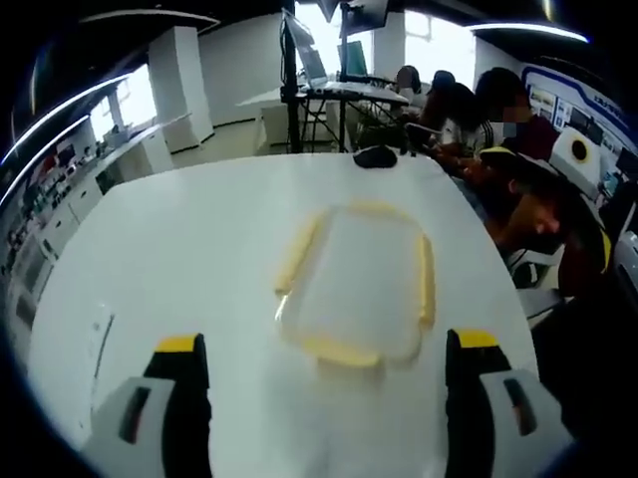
Question: Find the distance between the spot at (358, 243) and the camera. Round it. Write numbers in words.
Answer: twenty-six centimetres

Question: Depth of the spot at (320, 181) from the viewer? Round it. Write numbers in words.
Answer: thirty-eight centimetres

Question: Estimate depth: the spot at (285, 213). Round it. Write numbers in words.
Answer: thirty-one centimetres

Question: depth from camera for the spot at (230, 95)
Round it. Write numbers in words.
Answer: three hundred fifty-three centimetres

Question: Taking depth into account, what's the distance between the spot at (285, 213) and the spot at (185, 131)? Round it. Write numbers in words.
Answer: three hundred ninety-seven centimetres

Question: Say which is nearer to the lens: the spot at (185, 131) or the spot at (258, 201).
Answer: the spot at (258, 201)

Question: how about the spot at (478, 300), is it farther than 50 centimetres from the camera
Reply YES or NO.
Answer: NO

Question: Measure the spot at (320, 181) to the spot at (230, 95), straight line. Round it. Write numbers in words.
Answer: four hundred eighty-five centimetres

